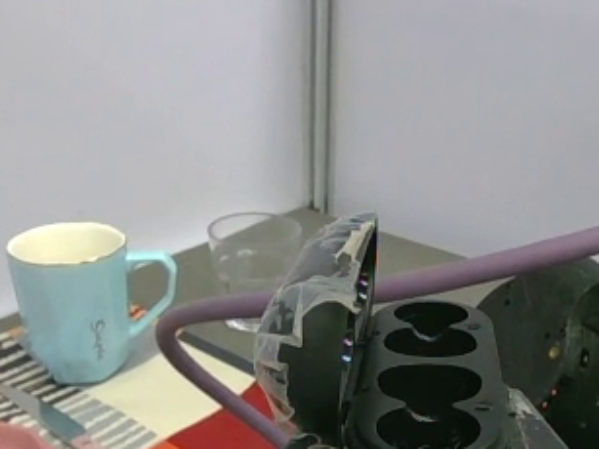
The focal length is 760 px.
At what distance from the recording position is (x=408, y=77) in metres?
0.949

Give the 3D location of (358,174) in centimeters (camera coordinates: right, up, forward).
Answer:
(8.1, 6.6, 104.4)

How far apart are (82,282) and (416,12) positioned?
0.534 meters

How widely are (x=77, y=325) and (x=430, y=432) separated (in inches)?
20.30

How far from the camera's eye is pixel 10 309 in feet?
2.582

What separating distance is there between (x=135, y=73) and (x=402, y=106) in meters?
0.322

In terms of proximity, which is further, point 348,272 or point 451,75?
point 451,75

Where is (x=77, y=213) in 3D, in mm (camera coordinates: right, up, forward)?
(-221, 8, 820)

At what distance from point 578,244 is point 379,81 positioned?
0.787 m

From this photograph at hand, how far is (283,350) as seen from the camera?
113mm

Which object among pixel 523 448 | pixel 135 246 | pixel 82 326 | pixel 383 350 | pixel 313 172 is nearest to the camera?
pixel 523 448

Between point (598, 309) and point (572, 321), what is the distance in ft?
0.033

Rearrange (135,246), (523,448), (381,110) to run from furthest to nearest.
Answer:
(381,110) > (135,246) > (523,448)

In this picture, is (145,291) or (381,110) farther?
(381,110)

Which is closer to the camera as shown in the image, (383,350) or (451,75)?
(383,350)

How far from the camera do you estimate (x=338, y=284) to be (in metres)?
0.118

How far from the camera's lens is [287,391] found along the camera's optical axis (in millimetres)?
114

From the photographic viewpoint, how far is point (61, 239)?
2.071 ft

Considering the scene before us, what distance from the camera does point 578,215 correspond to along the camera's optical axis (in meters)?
0.837

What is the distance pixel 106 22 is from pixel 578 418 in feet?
2.230

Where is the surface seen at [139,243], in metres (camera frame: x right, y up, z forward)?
(-0.174, -0.023, 0.888)

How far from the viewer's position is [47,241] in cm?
62.6

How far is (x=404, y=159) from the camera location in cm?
98.4
